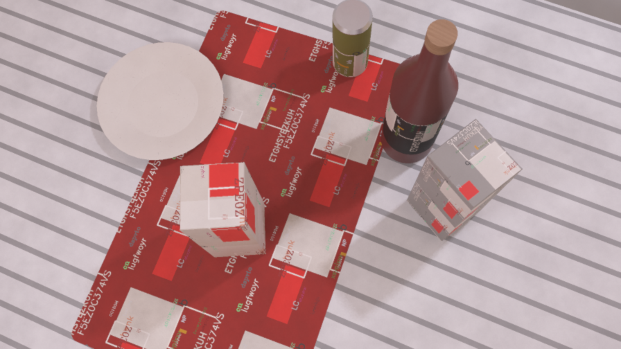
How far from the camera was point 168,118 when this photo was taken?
889mm

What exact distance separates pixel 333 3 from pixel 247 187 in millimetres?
397

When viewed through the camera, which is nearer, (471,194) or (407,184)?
(471,194)

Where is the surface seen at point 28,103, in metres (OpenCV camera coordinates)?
(-0.429, -0.108, 0.910)

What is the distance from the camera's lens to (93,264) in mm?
836

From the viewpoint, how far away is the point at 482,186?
637mm

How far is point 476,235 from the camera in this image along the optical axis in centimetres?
82.5

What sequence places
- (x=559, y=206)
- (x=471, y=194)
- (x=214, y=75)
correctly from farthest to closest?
(x=214, y=75)
(x=559, y=206)
(x=471, y=194)

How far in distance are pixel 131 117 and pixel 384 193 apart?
0.391 meters

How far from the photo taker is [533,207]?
0.833 metres

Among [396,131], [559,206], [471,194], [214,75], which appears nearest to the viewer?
[471,194]

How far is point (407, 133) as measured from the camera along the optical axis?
750 mm

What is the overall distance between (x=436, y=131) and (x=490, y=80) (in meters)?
0.194

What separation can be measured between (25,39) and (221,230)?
1.731 feet

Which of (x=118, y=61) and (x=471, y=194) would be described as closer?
(x=471, y=194)

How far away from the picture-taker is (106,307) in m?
0.817

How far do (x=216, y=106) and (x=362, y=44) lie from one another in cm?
23.2

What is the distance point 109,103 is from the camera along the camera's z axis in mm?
889

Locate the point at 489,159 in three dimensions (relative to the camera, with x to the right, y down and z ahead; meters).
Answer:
(0.194, -0.016, 0.645)

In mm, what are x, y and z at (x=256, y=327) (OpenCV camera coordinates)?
(-73, 205, 802)

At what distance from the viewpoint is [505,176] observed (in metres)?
0.639

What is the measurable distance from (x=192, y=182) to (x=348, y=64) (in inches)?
12.47

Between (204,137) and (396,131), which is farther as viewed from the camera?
(204,137)
